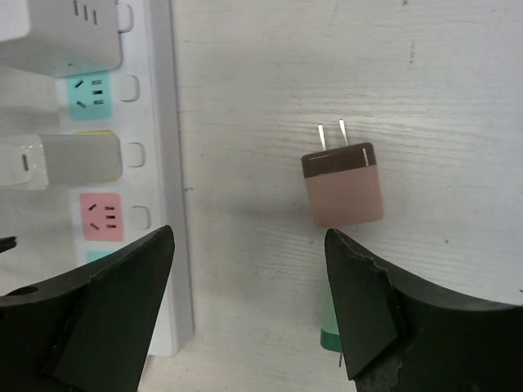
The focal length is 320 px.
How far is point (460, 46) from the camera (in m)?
0.179
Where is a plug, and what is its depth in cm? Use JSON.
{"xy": [341, 179], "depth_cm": 18.0}
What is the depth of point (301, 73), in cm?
20.3
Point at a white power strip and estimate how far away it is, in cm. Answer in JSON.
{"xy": [142, 118], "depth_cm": 20.2}
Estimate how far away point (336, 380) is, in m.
0.227
